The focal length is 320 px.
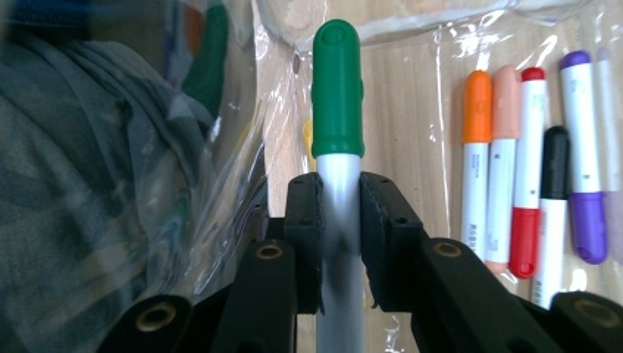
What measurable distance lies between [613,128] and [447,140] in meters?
0.107

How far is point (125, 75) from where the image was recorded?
272 millimetres

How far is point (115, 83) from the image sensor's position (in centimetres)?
26.3

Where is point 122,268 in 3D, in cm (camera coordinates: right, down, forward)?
(-13.9, 6.8, 23.5)

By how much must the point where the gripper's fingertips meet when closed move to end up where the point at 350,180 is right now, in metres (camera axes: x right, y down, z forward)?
(0.005, -0.005, 0.002)

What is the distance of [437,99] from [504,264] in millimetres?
117

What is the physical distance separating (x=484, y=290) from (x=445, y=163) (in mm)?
174

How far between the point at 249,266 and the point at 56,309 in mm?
219

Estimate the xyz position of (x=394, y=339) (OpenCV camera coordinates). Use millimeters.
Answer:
(60, 117, 229)

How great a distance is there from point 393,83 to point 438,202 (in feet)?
0.290

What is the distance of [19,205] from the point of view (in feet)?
0.656

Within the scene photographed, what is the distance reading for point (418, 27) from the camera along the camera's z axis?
214 mm

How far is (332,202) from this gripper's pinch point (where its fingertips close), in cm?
0.3

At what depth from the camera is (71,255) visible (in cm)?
21.6

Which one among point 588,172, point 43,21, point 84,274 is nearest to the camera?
point 588,172

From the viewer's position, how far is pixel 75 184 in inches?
8.67

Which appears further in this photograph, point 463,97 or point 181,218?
point 181,218

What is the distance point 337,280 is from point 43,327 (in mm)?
215

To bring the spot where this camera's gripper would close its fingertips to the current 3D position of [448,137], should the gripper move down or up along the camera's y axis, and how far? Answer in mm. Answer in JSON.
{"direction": "up", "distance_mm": 33}

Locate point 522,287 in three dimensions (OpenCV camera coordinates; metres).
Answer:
(0.145, 0.077, 0.218)

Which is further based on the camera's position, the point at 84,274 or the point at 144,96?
the point at 144,96

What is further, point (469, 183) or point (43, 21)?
point (43, 21)

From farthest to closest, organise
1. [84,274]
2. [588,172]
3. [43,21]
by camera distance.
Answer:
[43,21]
[84,274]
[588,172]

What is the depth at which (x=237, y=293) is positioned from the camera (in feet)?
0.199

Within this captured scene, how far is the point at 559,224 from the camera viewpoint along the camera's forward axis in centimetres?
20.1

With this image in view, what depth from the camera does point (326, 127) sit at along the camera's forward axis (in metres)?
0.120

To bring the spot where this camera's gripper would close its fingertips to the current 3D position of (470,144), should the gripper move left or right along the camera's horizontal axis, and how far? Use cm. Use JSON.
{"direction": "right", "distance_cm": 9.4}
